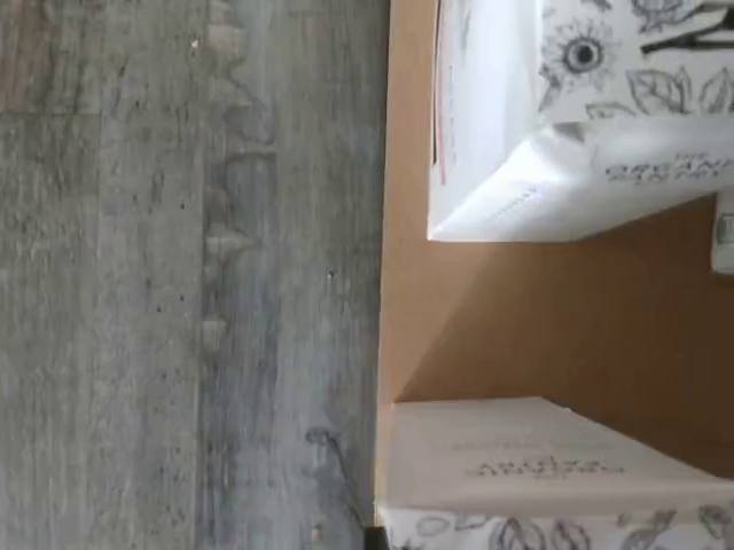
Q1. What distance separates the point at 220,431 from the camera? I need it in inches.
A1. Around 14.5 in.

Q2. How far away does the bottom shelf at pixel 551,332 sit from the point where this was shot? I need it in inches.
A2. Around 12.0 in.

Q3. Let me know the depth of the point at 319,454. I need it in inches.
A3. Around 14.6 in.

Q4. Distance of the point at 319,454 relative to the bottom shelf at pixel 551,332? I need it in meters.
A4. Around 0.143 m.

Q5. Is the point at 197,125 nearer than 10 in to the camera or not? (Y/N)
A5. N.

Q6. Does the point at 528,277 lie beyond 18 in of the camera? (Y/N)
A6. N.

